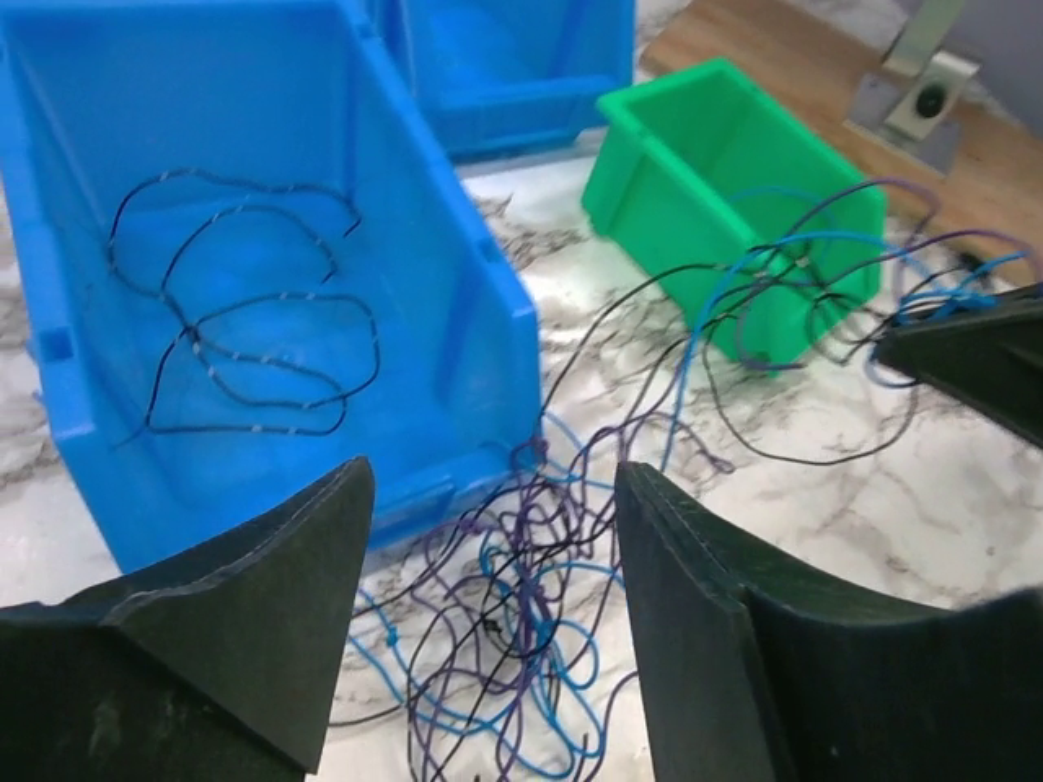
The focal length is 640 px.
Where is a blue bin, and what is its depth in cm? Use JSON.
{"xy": [360, 289], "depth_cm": 34.7}
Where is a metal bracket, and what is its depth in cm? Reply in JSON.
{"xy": [906, 113], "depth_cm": 52.6}
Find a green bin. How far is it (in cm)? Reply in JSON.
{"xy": [701, 155], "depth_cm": 45.0}
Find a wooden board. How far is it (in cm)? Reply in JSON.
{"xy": [812, 65], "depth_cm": 57.8}
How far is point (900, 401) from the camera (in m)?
0.41
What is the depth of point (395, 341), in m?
0.34
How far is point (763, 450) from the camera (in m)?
0.36
